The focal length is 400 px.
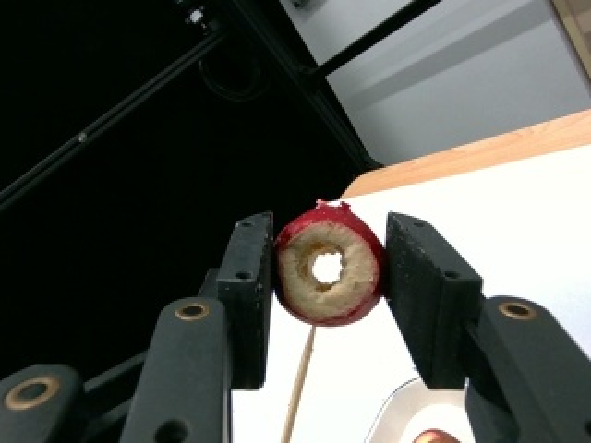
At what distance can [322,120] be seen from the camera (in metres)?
1.463

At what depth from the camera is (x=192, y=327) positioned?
6.3 cm

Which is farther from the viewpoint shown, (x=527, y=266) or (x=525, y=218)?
(x=525, y=218)

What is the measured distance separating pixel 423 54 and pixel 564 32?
1.466 feet

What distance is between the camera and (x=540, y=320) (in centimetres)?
6.4

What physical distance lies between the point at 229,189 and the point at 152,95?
1.238 ft

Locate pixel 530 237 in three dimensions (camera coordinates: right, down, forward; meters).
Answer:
(0.176, 0.012, 0.299)

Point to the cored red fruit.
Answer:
[329,266]

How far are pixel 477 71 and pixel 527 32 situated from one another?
0.195 meters

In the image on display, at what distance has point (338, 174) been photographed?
63.48 inches

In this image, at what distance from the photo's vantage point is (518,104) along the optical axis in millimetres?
1422

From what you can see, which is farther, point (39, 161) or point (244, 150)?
point (244, 150)

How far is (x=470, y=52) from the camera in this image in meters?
1.406

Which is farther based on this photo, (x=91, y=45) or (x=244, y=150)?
(x=244, y=150)

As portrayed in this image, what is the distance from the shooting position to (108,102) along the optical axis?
116.2 centimetres

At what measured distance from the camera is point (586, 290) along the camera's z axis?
0.776 ft

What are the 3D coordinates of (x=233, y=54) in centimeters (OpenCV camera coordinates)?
(-21.2, -57.7, 138.0)

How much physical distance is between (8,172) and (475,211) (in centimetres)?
112.4
